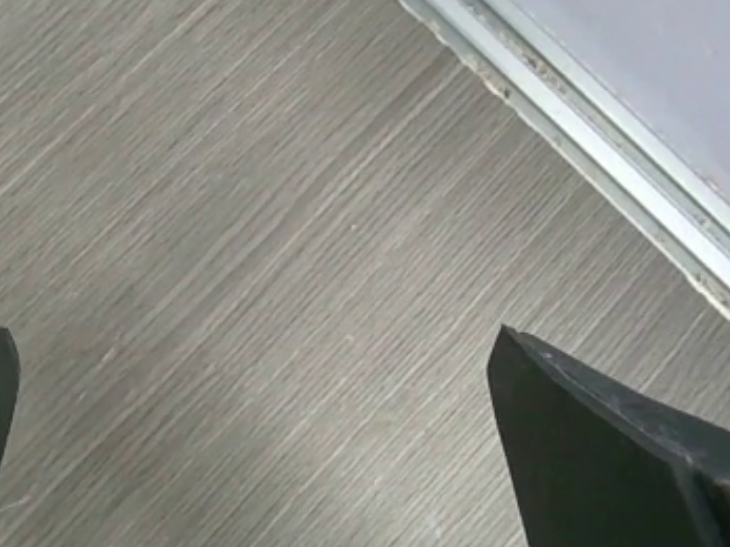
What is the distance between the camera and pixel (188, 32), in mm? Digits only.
314
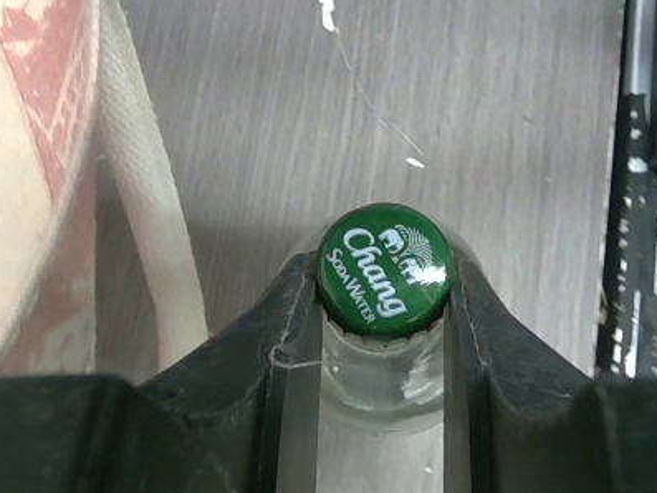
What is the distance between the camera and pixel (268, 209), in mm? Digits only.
297
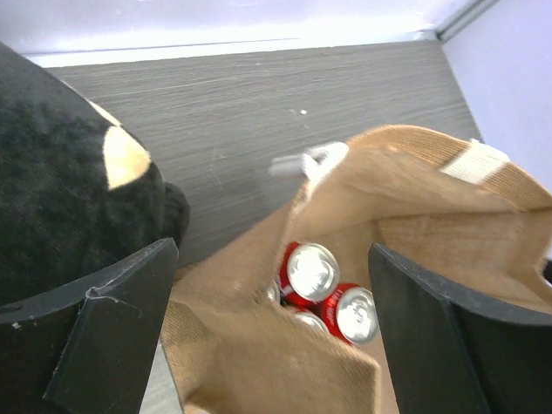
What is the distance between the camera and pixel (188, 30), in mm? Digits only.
457
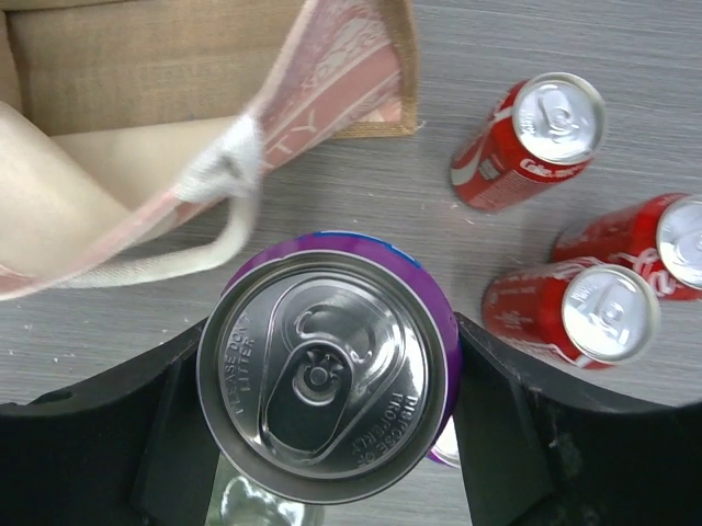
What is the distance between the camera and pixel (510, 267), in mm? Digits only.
347
